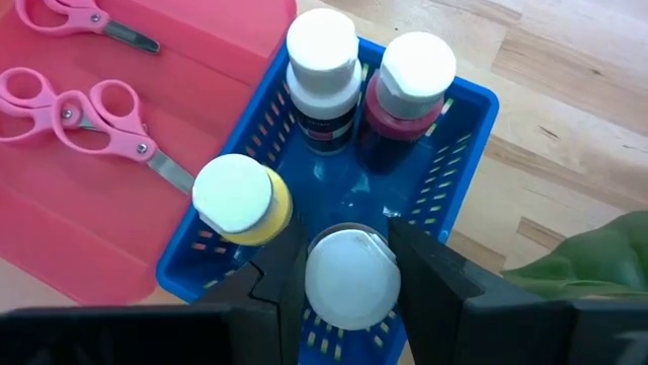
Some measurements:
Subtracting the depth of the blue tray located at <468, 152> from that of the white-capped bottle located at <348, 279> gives -68 millimetres.
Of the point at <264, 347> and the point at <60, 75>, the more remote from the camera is the point at <60, 75>.
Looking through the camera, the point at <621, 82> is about 228 millimetres away.
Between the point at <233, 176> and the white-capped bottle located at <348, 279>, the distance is 50 millimetres.
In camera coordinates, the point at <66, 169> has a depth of 227 millimetres.
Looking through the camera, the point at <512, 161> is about 219 millimetres away.
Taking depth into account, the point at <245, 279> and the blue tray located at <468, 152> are 130 millimetres apart.
